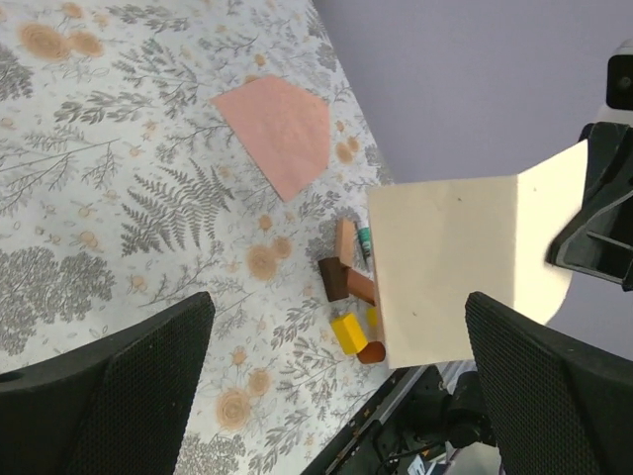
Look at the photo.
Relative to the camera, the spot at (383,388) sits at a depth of 24.2 inches.
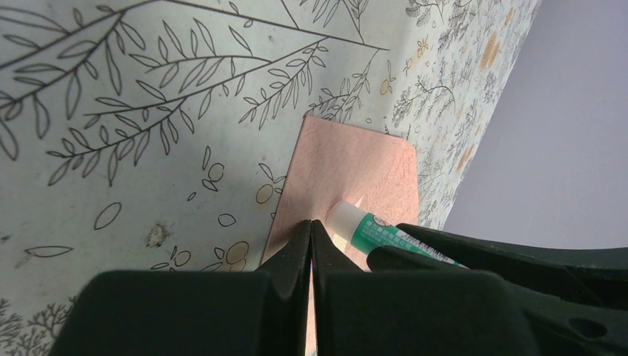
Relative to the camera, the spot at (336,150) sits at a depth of 5.8 inches.
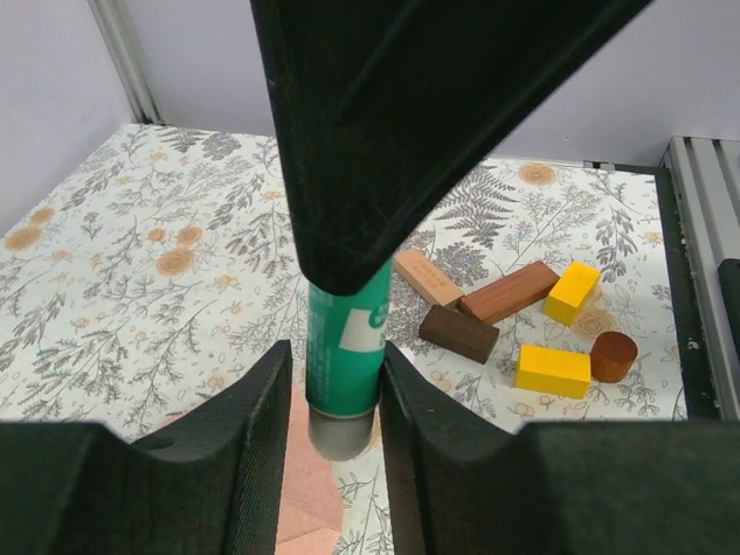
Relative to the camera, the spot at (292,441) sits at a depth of 14.3 inches.
